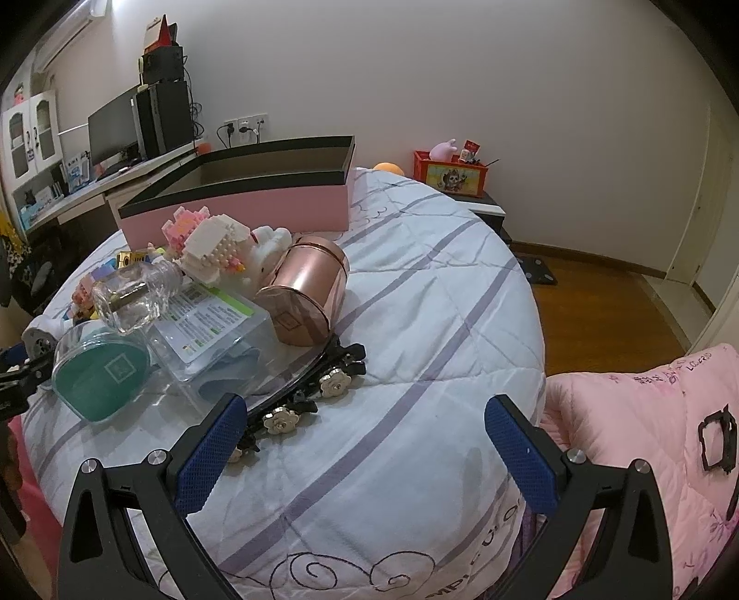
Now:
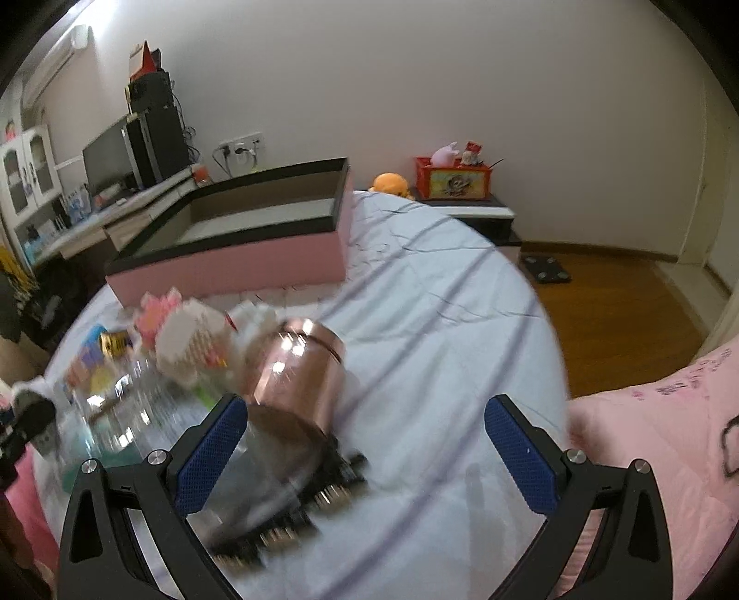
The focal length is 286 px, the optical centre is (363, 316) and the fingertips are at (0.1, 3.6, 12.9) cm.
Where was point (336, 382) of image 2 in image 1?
[341, 291]
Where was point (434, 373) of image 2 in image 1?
[424, 297]
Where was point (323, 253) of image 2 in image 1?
[330, 204]
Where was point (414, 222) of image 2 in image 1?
[411, 193]
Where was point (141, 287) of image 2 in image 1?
[152, 229]
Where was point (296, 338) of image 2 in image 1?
[311, 248]
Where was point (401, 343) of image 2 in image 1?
[395, 274]
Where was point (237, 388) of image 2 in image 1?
[252, 292]
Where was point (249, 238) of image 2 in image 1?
[261, 187]
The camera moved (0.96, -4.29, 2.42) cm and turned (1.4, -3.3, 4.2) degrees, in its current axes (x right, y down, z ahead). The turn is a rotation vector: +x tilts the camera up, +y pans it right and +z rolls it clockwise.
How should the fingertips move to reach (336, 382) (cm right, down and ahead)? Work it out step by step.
Match in image 1: (341, 291)
Lens distortion: small
With the camera's turn undone = (341, 291) rotated by (-1.4, 3.3, -4.2) degrees = (356, 299)
Shift in y = 299 - 382 = -83 px
Pixels from centre = 299 - 316 = -17 px
Depth = (focal length · move down - pixels from centre · move ahead) / shift = (286 · (-4.29) - (-17) · 2.42) / (-83) = (-1226.94 - (-41.14)) / (-83) = -1185.8 / (-83) = 14.3 cm
Right of the camera = (x - centre x) · depth / focal length = (336 - 363) · 14.3 / 286 = -1.4 cm
Down from the camera = (y - centre y) · depth / focal length = (382 - 316) · 14.3 / 286 = 3.3 cm
From the fingertips = (right, down, depth) - fingertips = (-1.4, 3.3, 14.3) - (0.1, 3.6, 12.9) = (-1.5, -0.3, 1.4) cm
Between the fingers? maybe
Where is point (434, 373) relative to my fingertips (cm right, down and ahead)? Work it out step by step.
Match in image 1: (424, 297)
Lens distortion: small
With the camera's turn undone = (424, 297) rotated by (-1.4, 3.3, -4.2) degrees = (440, 299)
Shift in y = 299 - 373 = -74 px
Pixels from centre = 299 - 316 = -17 px
Depth = (focal length · move down - pixels from centre · move ahead) / shift = (286 · (-4.29) - (-17) · 2.42) / (-74) = (-1226.94 - (-41.14)) / (-74) = -1185.8 / (-74) = 16.0 cm
Right of the camera = (x - centre x) · depth / focal length = (434 - 363) · 16.0 / 286 = 4.0 cm
Down from the camera = (y - centre y) · depth / focal length = (373 - 316) · 16.0 / 286 = 3.2 cm
From the fingertips = (right, down, depth) - fingertips = (4.0, 3.2, 16.0) - (0.1, 3.6, 12.9) = (3.9, -0.4, 3.1) cm
Between the fingers? no
